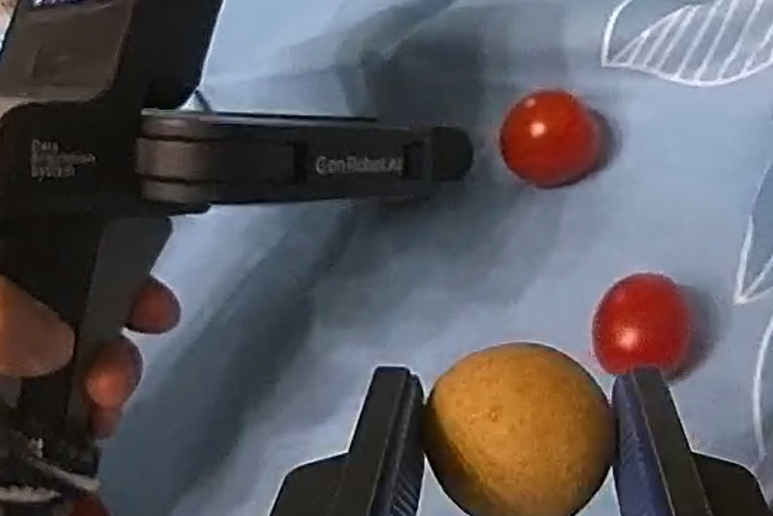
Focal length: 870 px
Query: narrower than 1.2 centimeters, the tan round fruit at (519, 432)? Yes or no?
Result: No.
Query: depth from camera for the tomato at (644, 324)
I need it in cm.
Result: 21.2 centimeters.
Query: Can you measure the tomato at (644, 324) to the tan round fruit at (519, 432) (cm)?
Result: 11.0 centimeters.
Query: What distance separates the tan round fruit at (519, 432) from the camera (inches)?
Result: 4.2 inches.
